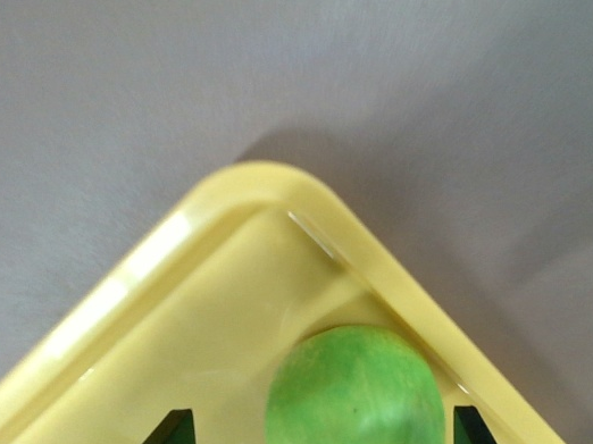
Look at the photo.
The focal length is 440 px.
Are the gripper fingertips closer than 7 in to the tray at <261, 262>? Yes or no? Yes.
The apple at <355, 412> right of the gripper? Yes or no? Yes.
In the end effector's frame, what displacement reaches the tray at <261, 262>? 1.2 in left / 2.1 in up / 1.7 in forward.
